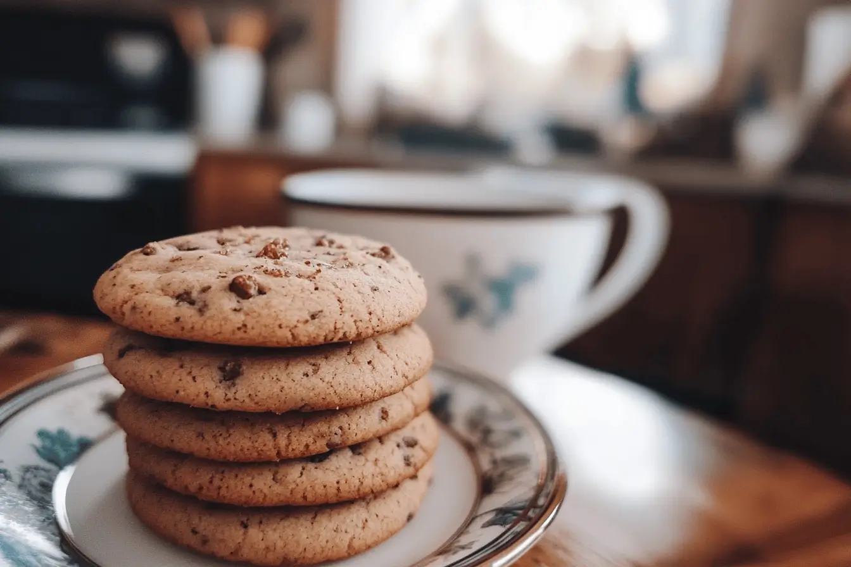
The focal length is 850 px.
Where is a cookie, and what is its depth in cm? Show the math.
Pixel: (263, 288)
Edges: (94, 288), (423, 288)
Apparent size = 423 - 94 = 329 px
Actual size ~ 7.1 cm
Depth = focal length * actual size / apparent size = 850 * 7.1 / 329 = 18.3 cm
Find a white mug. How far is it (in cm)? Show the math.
Pixel: (497, 250)
Edges: (290, 212), (648, 274)
Apparent size = sqrt((648 - 290)**2 + (274 - 212)**2) = 363 px
Actual size ~ 11.2 cm
Depth = focal length * actual size / apparent size = 850 * 11.2 / 363 = 26.2 cm
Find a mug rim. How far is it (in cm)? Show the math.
Pixel: (441, 211)
Edges: (280, 188), (612, 208)
Apparent size = sqrt((612 - 280)**2 + (208 - 188)**2) = 333 px
Actual size ~ 9.7 cm
Depth = focal length * actual size / apparent size = 850 * 9.7 / 333 = 24.8 cm
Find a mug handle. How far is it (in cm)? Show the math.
Pixel: (626, 262)
Edges: (553, 348), (660, 195)
Apparent size = sqrt((660 - 553)**2 + (348 - 195)**2) = 187 px
Actual size ~ 6.3 cm
Depth = focal length * actual size / apparent size = 850 * 6.3 / 187 = 28.6 cm
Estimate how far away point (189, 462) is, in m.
0.186
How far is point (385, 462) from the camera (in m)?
0.192
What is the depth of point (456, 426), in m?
0.229
